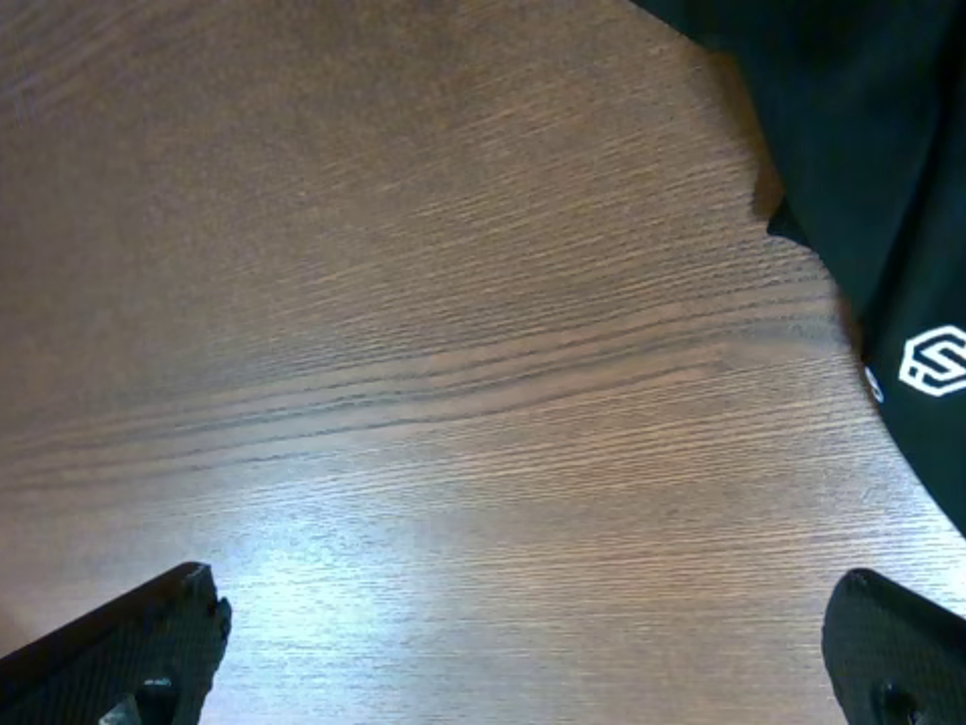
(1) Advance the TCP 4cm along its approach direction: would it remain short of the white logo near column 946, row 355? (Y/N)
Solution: Y
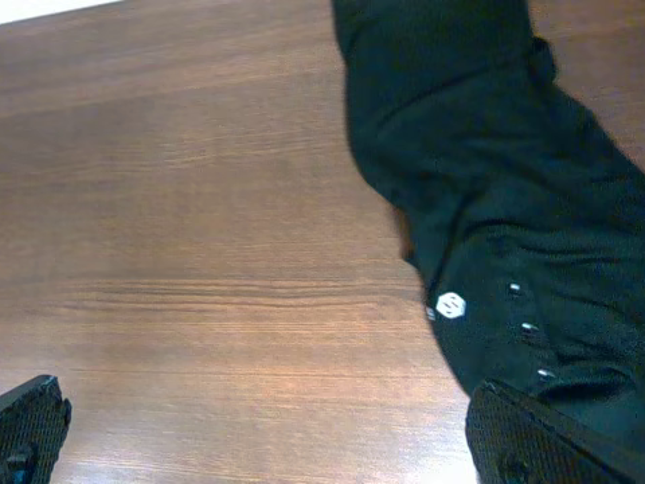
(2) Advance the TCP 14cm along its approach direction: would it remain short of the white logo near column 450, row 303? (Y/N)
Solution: Y
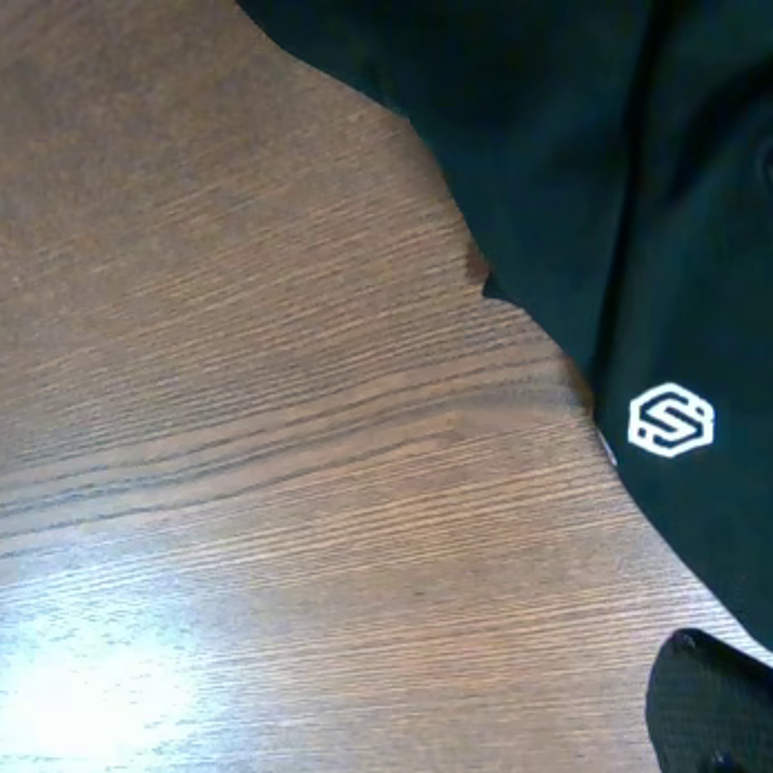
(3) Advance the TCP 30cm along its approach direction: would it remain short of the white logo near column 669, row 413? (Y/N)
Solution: N
